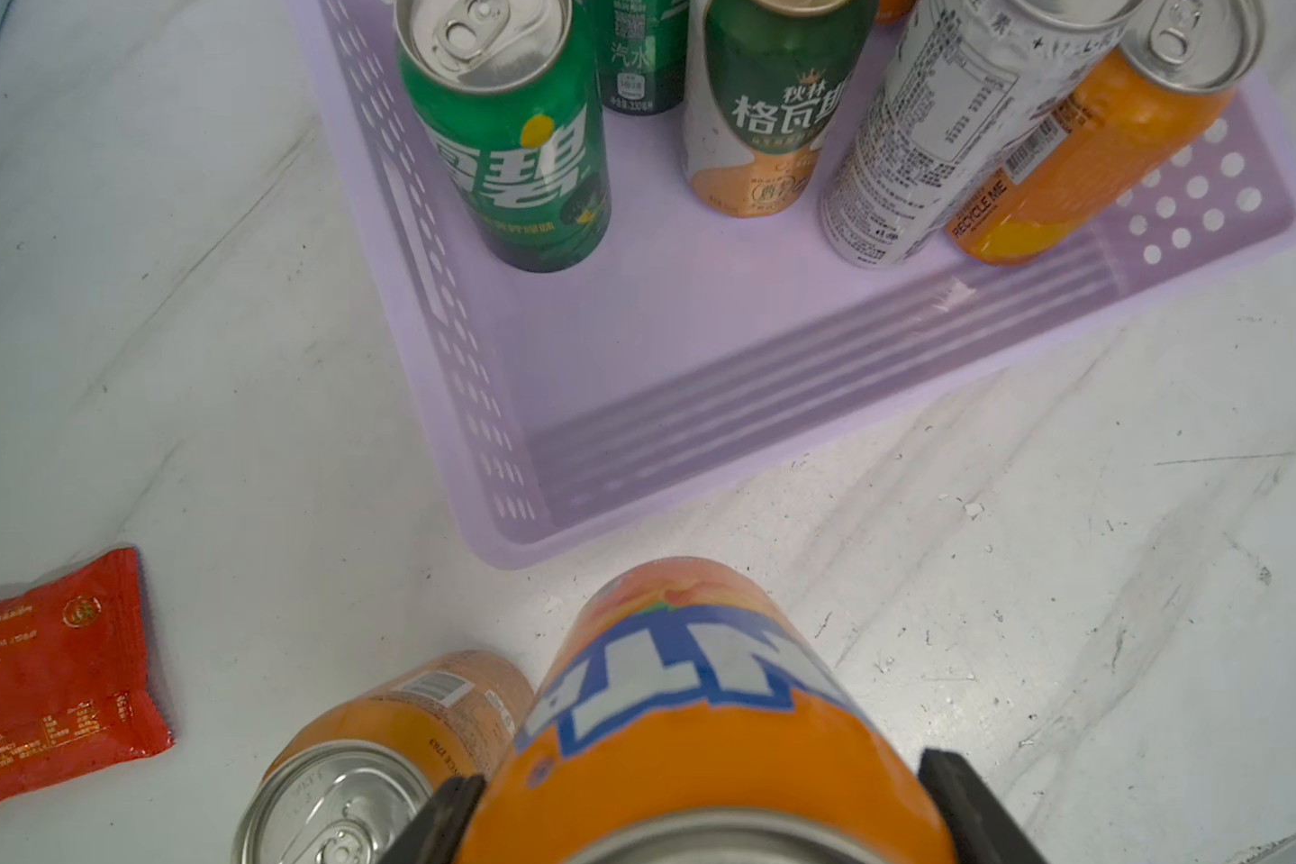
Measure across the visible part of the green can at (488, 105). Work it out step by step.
Actual size ≈ 5.6 cm
Opposite edges: (426, 128), (593, 69)
Size in pixels = √((593 − 426)² + (128 − 69)²) = 177 px
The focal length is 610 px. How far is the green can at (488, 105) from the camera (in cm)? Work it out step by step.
Depth = focal length × actual size / size in pixels = 610 × 5.6 / 177 = 19.3 cm
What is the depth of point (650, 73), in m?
0.269
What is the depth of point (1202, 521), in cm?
29.2
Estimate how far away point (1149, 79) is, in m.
0.190
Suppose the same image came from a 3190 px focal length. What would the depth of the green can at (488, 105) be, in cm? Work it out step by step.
Depth = focal length × actual size / size in pixels = 3190 × 5.6 / 177 = 100.9 cm
